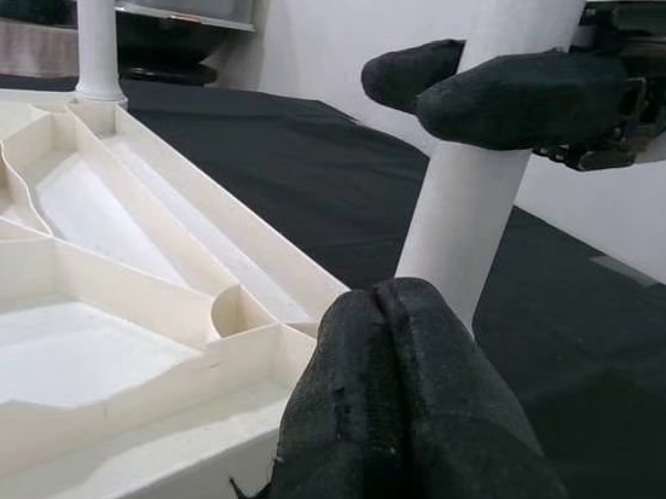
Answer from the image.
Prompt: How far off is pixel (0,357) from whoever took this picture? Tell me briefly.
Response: Estimated at 22.0cm.

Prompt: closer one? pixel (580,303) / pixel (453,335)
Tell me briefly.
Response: Pixel (453,335) is closest.

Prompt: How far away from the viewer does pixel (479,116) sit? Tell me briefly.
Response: It's 14.0cm away.

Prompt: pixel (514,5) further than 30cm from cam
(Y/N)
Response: N

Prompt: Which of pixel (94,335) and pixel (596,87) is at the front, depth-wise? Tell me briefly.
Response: That would be pixel (596,87).

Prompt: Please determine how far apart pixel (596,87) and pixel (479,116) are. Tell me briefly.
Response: roughly 4.2cm

